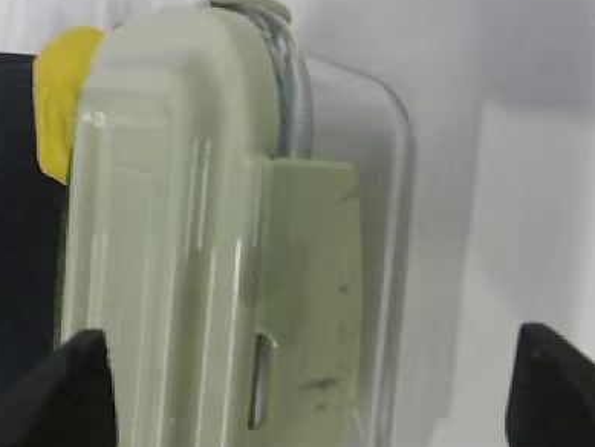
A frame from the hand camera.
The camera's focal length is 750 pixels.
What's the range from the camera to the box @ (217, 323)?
14.5 centimetres
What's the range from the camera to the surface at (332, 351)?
15.0 centimetres
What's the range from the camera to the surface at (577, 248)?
14.7 centimetres
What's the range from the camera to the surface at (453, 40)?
17.7 centimetres
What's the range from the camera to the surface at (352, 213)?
14.9 centimetres
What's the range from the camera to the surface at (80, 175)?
20.7 centimetres
